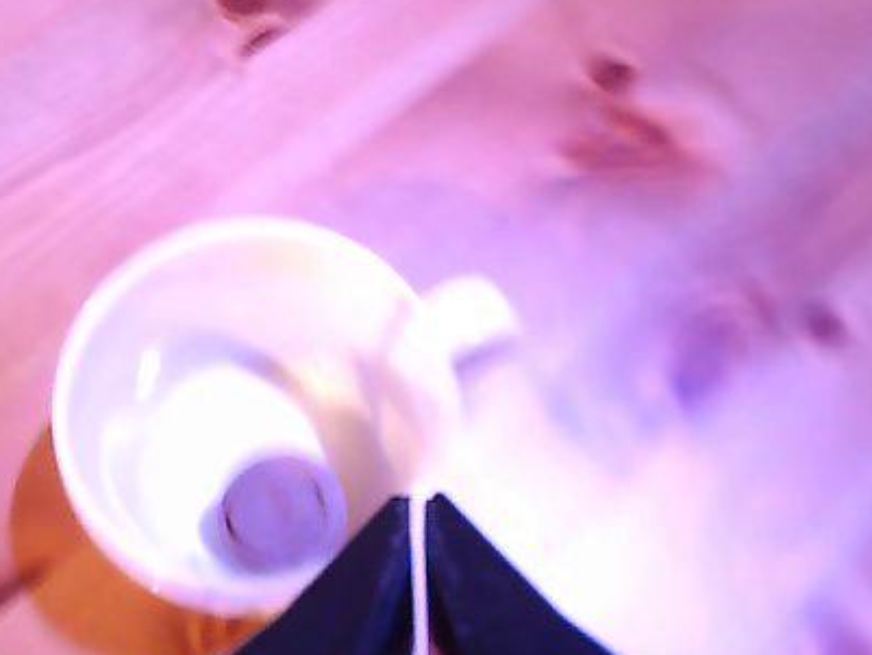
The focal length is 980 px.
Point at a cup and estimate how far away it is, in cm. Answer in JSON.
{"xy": [255, 377], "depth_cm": 27.9}
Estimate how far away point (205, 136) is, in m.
0.32
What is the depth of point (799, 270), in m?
0.32
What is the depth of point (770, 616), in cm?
28.1
